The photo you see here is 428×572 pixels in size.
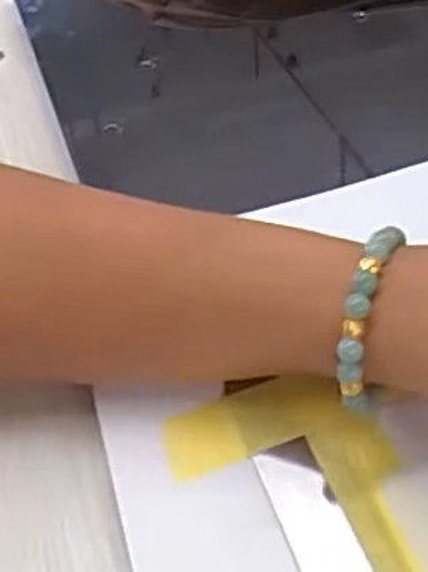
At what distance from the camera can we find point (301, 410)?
297mm

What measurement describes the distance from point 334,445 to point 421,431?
0.095ft

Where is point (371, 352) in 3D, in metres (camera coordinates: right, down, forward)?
(0.045, 0.019, 0.253)

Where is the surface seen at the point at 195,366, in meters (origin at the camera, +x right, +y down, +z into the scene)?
(-0.005, 0.025, 0.290)

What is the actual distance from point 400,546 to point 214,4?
418 millimetres

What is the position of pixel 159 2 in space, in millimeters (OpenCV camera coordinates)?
(-36, -187, 579)

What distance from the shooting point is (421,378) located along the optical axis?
0.251 metres

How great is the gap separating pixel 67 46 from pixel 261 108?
15.2 cm

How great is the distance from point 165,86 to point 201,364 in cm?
42.7

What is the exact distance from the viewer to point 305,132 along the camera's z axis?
0.700 meters

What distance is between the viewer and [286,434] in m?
0.293

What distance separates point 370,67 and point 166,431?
1.410 feet

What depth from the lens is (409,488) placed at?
0.277m

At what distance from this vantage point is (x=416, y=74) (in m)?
0.657

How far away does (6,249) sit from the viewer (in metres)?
0.283

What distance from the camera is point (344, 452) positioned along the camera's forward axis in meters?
0.284

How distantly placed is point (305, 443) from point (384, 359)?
0.167 feet

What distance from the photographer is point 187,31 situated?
61.9 cm
